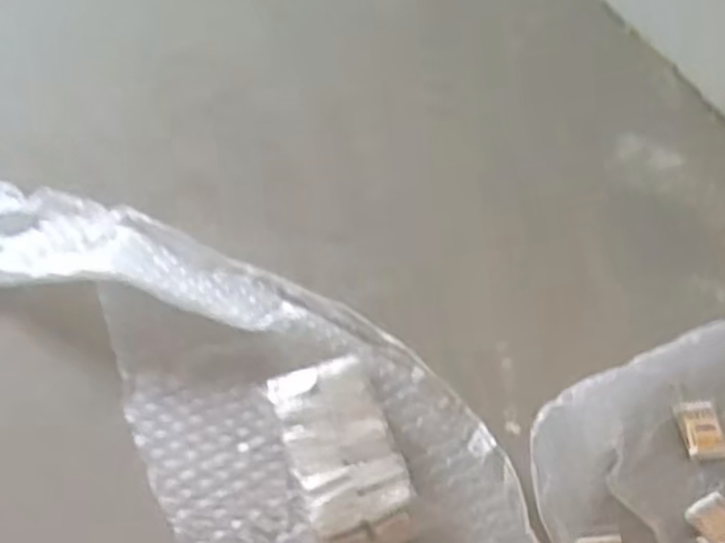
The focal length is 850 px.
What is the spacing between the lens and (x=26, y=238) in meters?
1.222

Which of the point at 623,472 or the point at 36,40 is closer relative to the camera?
the point at 623,472

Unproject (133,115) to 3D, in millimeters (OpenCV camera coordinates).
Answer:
(-370, -255, 1414)

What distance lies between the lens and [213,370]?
1.107 meters

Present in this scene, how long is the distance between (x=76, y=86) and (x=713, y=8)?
1060mm

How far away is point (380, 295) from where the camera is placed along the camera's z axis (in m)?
1.218

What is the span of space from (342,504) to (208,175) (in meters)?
0.589

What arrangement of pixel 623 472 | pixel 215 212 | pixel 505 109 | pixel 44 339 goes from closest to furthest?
pixel 623 472 → pixel 44 339 → pixel 215 212 → pixel 505 109

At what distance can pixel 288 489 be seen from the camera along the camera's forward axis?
984 millimetres

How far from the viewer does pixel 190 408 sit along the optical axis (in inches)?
42.78

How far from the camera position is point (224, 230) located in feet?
4.109

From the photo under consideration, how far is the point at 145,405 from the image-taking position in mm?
1081

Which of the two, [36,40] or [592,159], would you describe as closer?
[592,159]

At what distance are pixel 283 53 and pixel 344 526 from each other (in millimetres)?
801

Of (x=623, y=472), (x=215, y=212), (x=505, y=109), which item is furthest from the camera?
(x=505, y=109)

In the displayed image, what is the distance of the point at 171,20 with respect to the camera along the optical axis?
5.039 feet

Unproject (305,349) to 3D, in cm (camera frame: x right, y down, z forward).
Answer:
(-7.0, 9.8, 109.8)

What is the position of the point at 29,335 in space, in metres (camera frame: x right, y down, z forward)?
(-0.422, 0.082, 1.125)

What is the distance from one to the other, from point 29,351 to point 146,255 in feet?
0.620

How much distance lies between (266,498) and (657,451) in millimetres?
470

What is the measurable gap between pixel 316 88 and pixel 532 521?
72.7 cm

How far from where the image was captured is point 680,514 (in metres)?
0.964

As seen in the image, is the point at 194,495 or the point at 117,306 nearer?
the point at 194,495
